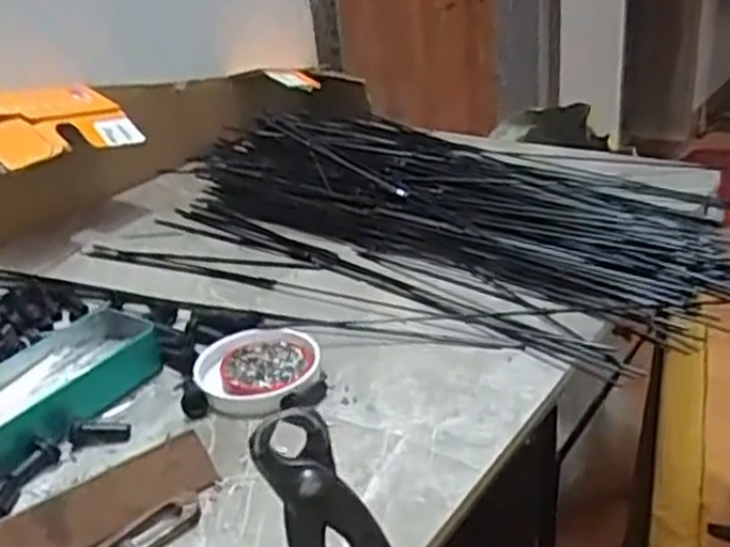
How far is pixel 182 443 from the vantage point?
506 millimetres

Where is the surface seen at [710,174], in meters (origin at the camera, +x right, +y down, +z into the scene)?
(0.392, -0.112, 0.917)

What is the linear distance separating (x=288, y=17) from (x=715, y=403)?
117.4cm

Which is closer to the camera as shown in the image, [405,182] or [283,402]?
[283,402]

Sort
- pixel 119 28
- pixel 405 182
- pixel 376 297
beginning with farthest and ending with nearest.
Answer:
pixel 119 28
pixel 405 182
pixel 376 297

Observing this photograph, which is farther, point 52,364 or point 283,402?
point 52,364

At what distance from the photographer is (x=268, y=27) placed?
4.260 feet

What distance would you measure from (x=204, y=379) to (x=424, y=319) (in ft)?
0.59

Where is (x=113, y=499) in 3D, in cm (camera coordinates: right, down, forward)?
(-14.7, 13.2, 48.4)

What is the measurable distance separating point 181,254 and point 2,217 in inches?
8.95

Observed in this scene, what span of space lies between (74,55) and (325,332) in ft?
3.67

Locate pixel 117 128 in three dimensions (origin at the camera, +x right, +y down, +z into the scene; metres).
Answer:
(-0.270, -0.158, 0.901)

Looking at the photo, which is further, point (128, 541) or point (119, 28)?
point (119, 28)

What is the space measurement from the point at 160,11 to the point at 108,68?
239 mm

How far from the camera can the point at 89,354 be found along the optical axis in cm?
63.7

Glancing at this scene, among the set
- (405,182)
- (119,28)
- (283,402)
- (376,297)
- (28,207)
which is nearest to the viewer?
(283,402)

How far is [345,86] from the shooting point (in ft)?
3.76

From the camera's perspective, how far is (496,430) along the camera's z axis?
0.53 meters

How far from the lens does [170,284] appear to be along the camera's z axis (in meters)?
0.77

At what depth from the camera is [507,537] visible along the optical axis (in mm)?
897

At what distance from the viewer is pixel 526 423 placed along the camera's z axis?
0.54 meters

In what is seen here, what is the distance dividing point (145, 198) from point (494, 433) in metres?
0.60

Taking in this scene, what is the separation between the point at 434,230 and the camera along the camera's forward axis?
29.80 inches
